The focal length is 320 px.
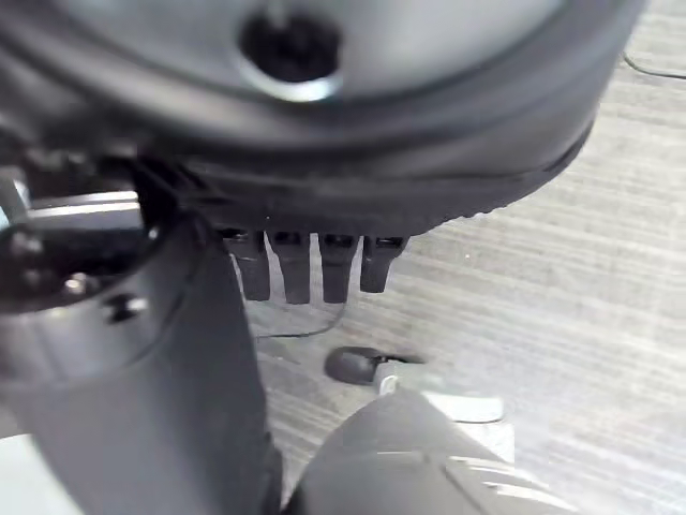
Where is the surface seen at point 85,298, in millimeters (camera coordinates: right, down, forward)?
(-30, 3, 37)

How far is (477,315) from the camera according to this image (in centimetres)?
61.6

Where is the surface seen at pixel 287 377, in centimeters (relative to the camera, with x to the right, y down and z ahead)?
(-12.0, 24.0, 71.8)

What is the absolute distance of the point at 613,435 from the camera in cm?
55.9

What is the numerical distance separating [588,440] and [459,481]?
0.65 metres

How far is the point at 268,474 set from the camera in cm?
7.1

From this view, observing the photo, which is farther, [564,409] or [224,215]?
[564,409]

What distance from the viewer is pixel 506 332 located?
1.978ft

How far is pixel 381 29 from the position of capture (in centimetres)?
4.5

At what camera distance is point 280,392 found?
0.72 m

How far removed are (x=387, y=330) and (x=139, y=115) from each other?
640mm

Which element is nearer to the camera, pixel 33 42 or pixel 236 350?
pixel 33 42

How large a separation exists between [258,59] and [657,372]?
2.534 feet

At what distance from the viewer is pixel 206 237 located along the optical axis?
0.06m

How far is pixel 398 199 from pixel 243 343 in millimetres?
45

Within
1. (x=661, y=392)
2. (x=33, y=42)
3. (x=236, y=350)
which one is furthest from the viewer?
(x=661, y=392)

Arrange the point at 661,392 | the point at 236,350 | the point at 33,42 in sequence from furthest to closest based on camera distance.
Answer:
the point at 661,392 > the point at 236,350 > the point at 33,42

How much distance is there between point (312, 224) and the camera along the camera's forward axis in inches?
3.24

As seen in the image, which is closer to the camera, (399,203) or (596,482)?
(399,203)

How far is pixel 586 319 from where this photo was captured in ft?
1.89

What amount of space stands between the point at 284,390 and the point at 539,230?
613 millimetres

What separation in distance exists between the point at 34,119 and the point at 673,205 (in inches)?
31.73

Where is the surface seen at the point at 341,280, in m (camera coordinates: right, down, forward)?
(0.000, 0.006, 0.158)
